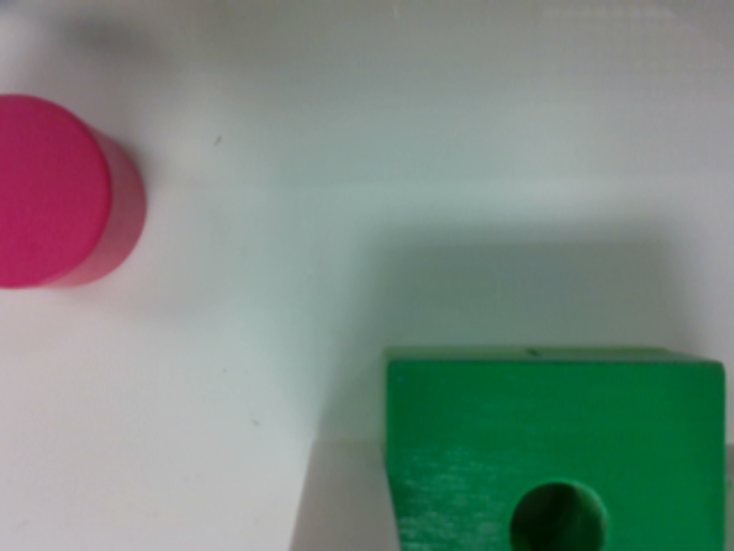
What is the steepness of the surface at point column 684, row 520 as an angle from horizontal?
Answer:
3 deg
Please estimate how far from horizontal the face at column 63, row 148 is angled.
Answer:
3 deg
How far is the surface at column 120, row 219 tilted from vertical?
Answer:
0 deg
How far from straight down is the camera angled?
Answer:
3 deg
